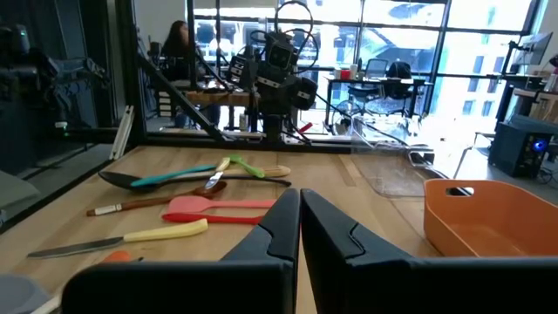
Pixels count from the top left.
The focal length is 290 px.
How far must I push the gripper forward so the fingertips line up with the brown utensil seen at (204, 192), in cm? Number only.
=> 35.4
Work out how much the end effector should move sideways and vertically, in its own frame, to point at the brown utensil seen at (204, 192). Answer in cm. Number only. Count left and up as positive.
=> (14.1, -18.3)
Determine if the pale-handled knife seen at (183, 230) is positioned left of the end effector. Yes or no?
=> yes
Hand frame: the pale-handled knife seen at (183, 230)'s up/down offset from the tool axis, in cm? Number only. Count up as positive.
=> -18.1
